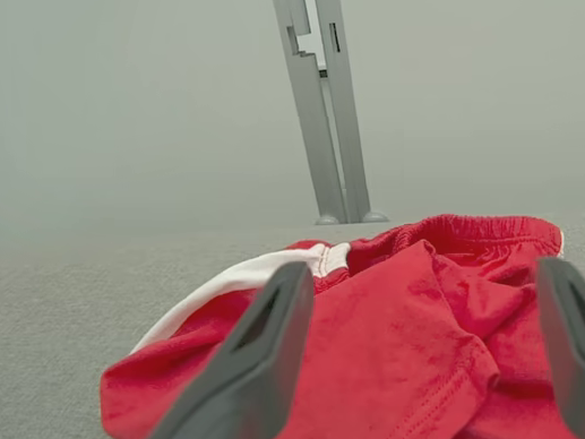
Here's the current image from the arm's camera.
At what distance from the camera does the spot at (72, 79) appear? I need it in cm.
The camera is 82.9 centimetres from the spot at (72, 79).
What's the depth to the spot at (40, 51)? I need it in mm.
Estimated at 824 millimetres.
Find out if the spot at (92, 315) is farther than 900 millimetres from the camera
no
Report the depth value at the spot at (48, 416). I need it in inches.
Approximately 12.9 inches.
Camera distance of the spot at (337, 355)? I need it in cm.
Depth: 24.4 centimetres.
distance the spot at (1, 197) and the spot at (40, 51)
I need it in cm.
About 25.3 centimetres.
